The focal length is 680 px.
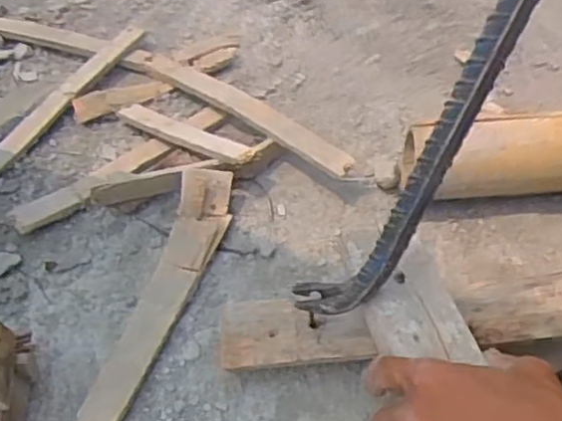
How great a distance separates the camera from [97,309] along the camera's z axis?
0.57 meters

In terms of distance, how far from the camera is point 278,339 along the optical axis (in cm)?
48.8

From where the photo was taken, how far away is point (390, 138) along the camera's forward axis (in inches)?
25.33

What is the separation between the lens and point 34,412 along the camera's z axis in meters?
0.52

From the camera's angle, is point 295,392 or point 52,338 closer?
point 295,392

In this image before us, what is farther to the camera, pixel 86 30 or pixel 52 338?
pixel 86 30

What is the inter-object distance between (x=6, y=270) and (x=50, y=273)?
0.04 metres

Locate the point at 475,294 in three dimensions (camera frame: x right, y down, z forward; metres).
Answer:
(0.145, 0.062, 0.497)

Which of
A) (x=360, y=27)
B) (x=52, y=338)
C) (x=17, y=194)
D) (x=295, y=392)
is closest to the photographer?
(x=295, y=392)

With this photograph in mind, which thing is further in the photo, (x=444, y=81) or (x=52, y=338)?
(x=444, y=81)

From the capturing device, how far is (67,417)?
0.51 m

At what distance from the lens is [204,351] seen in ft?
1.75

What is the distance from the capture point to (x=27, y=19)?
0.80 m

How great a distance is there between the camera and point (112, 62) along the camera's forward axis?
725 mm

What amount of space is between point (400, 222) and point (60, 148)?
1.296 ft

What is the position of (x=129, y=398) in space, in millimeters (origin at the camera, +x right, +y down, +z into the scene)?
(-112, 139, 504)

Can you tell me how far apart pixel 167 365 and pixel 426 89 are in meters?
0.36

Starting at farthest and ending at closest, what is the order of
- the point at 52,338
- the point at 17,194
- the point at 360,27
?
the point at 360,27, the point at 17,194, the point at 52,338

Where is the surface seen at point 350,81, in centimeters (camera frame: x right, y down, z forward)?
(7.0, -13.1, 69.3)

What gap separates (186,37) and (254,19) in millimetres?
78

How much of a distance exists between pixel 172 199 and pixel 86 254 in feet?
0.29

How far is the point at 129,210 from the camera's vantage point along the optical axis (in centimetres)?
62.0

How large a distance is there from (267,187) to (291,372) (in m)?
0.18
